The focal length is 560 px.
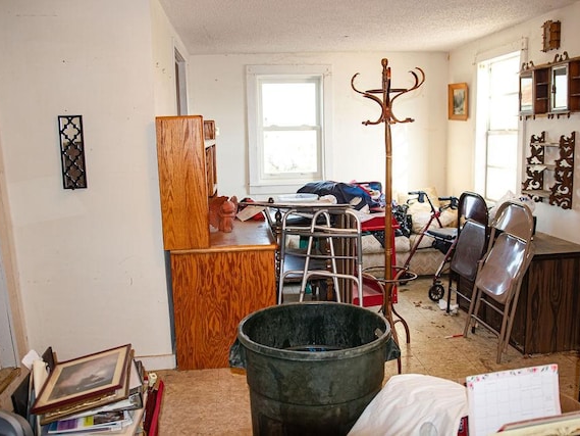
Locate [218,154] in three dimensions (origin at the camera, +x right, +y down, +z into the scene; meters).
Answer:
(-0.75, -0.67, 5.93)

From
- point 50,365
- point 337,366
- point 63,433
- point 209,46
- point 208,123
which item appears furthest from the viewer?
point 209,46

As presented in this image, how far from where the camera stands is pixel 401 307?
15.0 feet

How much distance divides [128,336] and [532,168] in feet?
10.2

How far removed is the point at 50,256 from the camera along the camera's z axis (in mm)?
3337

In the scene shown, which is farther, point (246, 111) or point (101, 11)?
point (246, 111)

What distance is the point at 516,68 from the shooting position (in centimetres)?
471

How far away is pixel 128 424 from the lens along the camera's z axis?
2.21m

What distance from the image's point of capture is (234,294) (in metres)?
3.42

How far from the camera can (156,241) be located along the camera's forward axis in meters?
3.39

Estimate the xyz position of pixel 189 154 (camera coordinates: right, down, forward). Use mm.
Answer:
(-583, -366, 3253)

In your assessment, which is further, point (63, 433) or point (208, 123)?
point (208, 123)

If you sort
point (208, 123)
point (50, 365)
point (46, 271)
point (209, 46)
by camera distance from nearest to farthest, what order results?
1. point (50, 365)
2. point (46, 271)
3. point (208, 123)
4. point (209, 46)

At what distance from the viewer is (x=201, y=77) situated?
18.9ft

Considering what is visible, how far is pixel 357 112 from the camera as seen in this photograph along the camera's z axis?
599 cm

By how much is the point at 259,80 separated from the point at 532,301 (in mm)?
3651

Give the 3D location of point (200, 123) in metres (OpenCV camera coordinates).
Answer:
(-0.52, -0.55, 3.25)

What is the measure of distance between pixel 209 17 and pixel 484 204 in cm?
237

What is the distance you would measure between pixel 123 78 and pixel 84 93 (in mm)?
240

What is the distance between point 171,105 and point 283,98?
7.16 feet

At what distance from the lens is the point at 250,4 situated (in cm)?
363

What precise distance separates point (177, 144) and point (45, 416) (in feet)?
5.37

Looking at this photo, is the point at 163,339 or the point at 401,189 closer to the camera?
the point at 163,339
